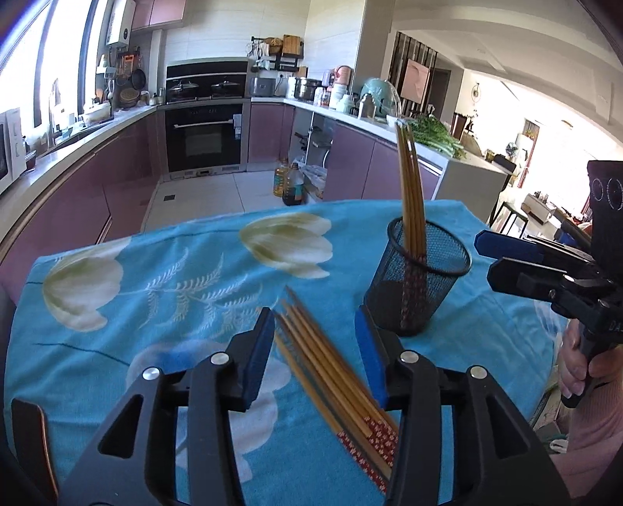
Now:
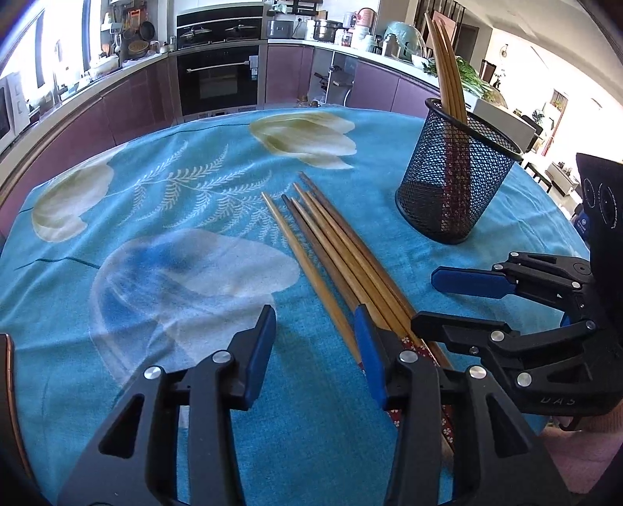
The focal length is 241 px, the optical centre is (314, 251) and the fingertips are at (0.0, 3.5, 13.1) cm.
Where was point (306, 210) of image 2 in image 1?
[292, 323]
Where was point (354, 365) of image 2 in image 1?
[333, 435]
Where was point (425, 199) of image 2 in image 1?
[387, 303]
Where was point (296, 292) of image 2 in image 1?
[289, 389]
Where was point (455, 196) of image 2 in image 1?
[412, 300]
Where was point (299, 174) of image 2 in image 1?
[285, 288]
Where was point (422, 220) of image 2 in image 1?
[385, 320]
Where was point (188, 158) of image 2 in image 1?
[190, 268]
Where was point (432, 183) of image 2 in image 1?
[393, 286]
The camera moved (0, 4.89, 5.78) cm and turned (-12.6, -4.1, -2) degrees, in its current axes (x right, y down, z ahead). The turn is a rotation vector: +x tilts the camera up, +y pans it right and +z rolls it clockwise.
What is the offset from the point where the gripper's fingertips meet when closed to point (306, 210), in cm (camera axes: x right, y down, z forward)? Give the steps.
Match in image 1: (292, 323)
Lens distortion: too large to triangulate
Depth ≈ 18.0 cm
Right of the camera = (x - centre x) * depth / focal length = (306 - 314) * 18.0 / 241 = -0.6 cm
Down from the camera = (y - centre y) * depth / focal length = (210 - 251) * 18.0 / 241 = -3.1 cm
Offset = (right, down, depth) - fingertips = (-0.6, -3.1, 18.0) - (0.0, 3.5, 13.1) = (-0.6, -6.6, 4.9) cm
If I closed now, would that point be between the fingertips? no
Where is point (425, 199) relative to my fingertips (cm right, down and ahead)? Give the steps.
Match in image 1: (387, 303)
Lens distortion: too large to triangulate
Depth ≈ 17.2 cm
Right of the camera ≈ 8.8 cm
Down from the camera ≈ -4.1 cm
Offset = (right, down, depth) - fingertips = (8.8, -4.1, 17.2) - (0.0, 3.5, 13.1) = (8.8, -7.6, 4.1) cm
If I closed now, would that point be between the fingertips? no
